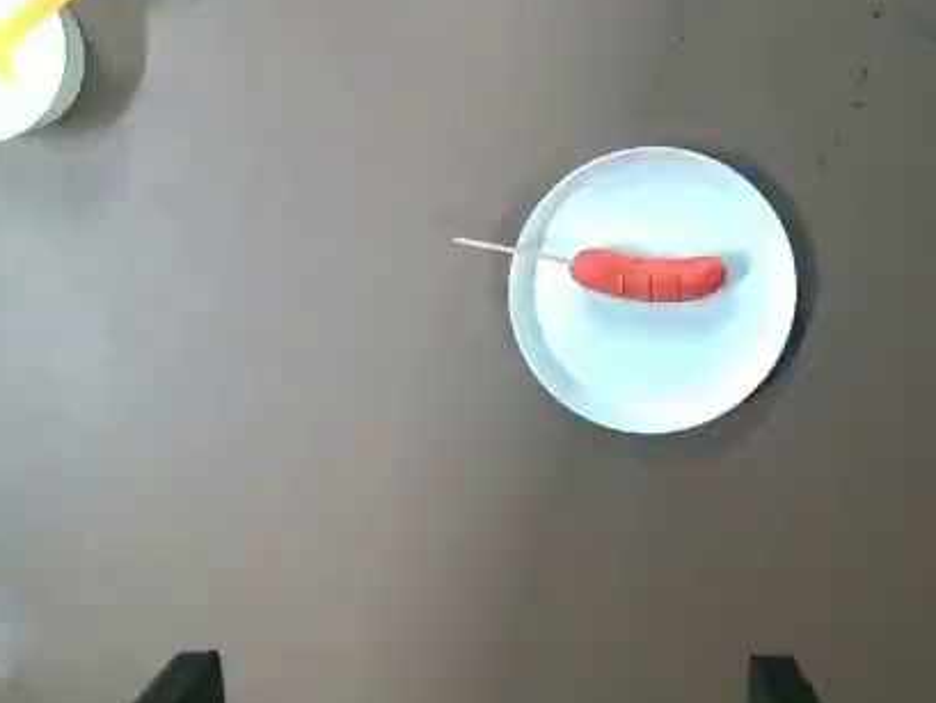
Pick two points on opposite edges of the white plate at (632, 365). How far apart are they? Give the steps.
Physical size ~ 18.4 cm
Opposite edges: (653, 147), (653, 431)
Apparent size = 431 - 147 = 284 px
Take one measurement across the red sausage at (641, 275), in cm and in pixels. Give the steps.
Physical size ~ 9.6 cm
Opposite edges: (570, 270), (723, 282)
Apparent size = sqrt((723 - 570)**2 + (282 - 270)**2) = 153 px
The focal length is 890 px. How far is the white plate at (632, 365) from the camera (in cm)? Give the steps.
Depth = focal length * physical size / apparent size = 890 * 18.4 / 284 = 57.7 cm
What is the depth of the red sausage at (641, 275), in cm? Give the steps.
Depth = focal length * physical size / apparent size = 890 * 9.6 / 153 = 55.8 cm
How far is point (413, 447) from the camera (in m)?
0.610
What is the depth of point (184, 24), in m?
0.571
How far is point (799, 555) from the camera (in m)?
0.611
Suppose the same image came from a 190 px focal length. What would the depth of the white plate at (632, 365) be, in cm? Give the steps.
Depth = focal length * physical size / apparent size = 190 * 18.4 / 284 = 12.3 cm
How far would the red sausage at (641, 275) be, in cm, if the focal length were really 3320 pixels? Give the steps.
Depth = focal length * physical size / apparent size = 3320 * 9.6 / 153 = 208.3 cm
